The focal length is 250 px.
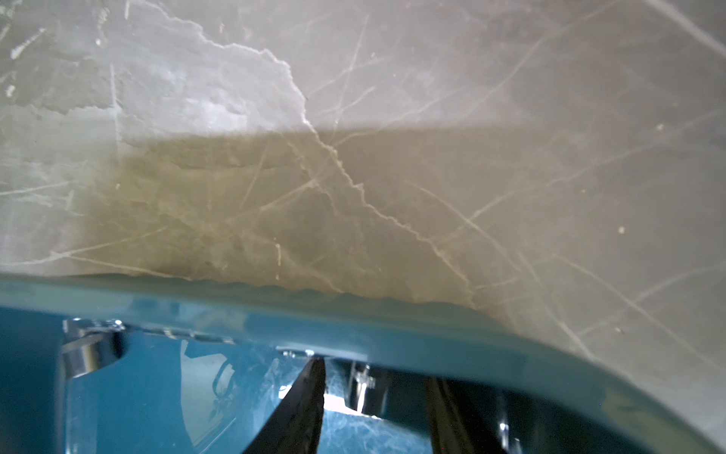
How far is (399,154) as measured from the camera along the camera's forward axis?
0.10m

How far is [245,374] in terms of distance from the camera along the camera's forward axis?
113mm

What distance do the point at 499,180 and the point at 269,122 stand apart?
0.10m

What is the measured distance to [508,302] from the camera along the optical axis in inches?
3.79

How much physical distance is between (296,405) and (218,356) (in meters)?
0.07

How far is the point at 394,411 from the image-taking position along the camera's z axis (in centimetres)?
10.1

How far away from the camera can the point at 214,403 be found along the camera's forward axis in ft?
0.38

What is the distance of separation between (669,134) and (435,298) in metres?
0.10

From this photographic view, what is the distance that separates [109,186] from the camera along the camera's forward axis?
5.30 inches

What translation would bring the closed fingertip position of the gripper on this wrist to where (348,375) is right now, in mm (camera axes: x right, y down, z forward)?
(-8, 5, 9)

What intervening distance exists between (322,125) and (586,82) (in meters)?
0.10

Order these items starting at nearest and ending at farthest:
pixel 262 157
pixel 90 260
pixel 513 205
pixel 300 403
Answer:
pixel 300 403, pixel 513 205, pixel 262 157, pixel 90 260

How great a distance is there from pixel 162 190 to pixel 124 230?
0.100 feet

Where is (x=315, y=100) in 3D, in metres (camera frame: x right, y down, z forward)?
(-0.022, -0.052, 0.112)

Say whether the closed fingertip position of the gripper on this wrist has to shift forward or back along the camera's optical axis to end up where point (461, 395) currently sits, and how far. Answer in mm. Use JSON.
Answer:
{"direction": "back", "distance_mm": 21}

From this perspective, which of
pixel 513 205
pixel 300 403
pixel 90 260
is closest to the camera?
pixel 300 403

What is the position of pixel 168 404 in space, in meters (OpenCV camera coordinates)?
(-0.094, 0.078, 0.121)

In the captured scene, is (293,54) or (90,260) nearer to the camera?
(293,54)

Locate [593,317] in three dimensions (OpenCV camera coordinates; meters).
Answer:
(0.081, 0.030, 0.091)

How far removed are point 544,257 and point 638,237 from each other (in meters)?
0.03

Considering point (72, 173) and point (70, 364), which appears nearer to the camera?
point (70, 364)

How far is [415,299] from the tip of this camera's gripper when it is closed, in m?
0.03

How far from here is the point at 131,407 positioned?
124 mm

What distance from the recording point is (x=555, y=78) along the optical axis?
9.4 centimetres

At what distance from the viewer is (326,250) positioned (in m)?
0.11

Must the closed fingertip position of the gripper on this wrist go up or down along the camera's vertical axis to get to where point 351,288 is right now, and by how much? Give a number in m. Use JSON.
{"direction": "up", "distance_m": 0.027}
